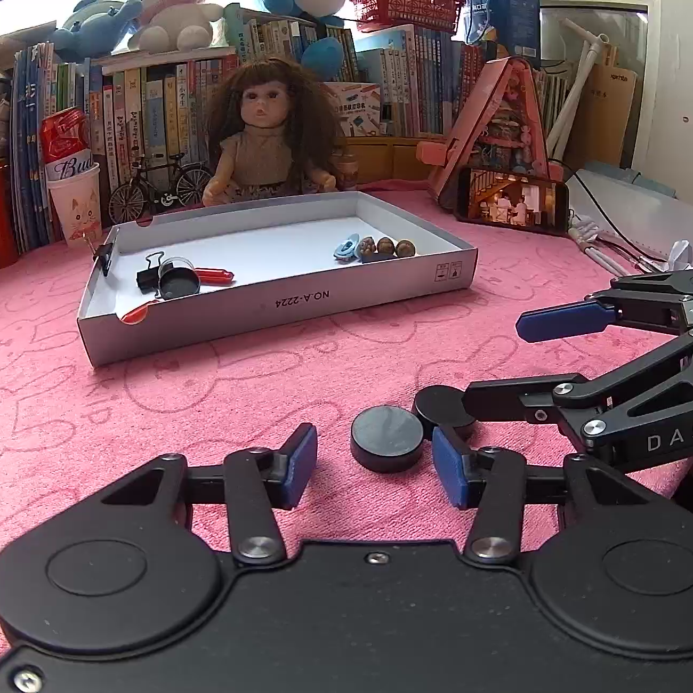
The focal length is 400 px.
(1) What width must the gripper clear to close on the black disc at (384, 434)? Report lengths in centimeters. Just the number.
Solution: 3.1
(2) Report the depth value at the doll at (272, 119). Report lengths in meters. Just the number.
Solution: 0.447
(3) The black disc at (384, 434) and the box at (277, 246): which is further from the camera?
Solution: box
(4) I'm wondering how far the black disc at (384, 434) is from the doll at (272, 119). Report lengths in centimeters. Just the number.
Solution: 44.7
